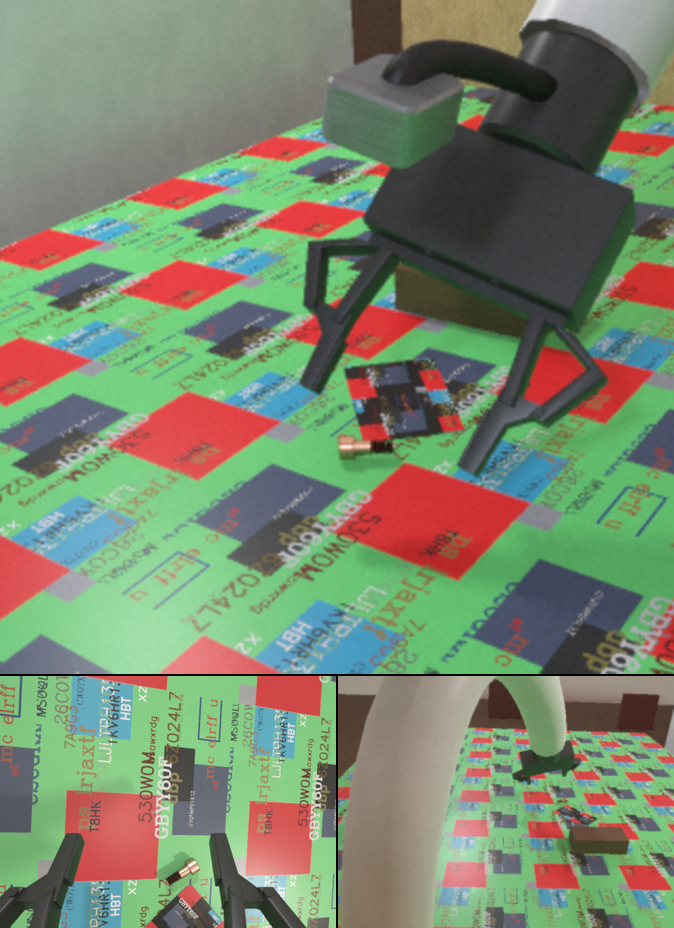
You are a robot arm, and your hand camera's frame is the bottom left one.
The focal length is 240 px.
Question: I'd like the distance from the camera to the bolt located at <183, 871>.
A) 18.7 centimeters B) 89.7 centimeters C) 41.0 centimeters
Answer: A)

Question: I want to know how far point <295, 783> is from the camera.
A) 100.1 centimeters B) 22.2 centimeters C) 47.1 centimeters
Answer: B)

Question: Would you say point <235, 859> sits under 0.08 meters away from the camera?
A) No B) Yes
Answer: A)

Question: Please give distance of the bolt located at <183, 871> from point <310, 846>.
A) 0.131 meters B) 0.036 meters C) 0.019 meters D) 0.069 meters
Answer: A)

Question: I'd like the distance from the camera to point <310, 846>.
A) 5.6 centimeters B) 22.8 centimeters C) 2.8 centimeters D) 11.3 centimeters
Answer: B)

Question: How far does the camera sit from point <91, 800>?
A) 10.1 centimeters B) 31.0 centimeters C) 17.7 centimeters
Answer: C)

